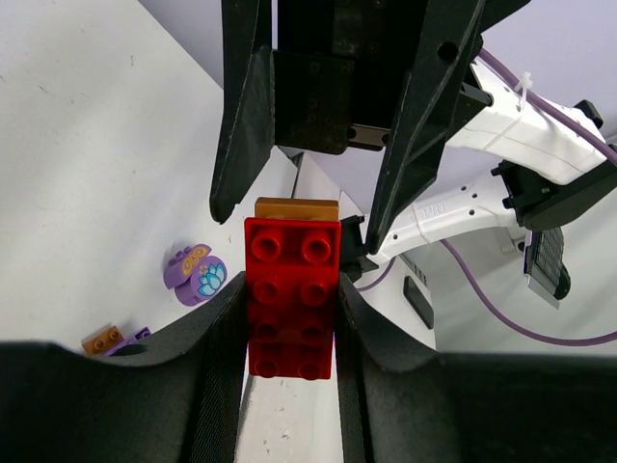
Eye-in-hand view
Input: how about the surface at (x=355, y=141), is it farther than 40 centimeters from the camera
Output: No
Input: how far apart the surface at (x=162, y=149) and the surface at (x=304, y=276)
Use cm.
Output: 44.5
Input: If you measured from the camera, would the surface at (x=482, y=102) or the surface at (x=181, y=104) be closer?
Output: surface at (x=482, y=102)
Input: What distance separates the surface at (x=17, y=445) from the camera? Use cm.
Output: 3.3
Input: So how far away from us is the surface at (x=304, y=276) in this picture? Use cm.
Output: 12.8
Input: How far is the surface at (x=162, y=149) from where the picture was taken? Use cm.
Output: 50.8
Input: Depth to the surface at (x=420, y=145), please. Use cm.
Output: 16.4
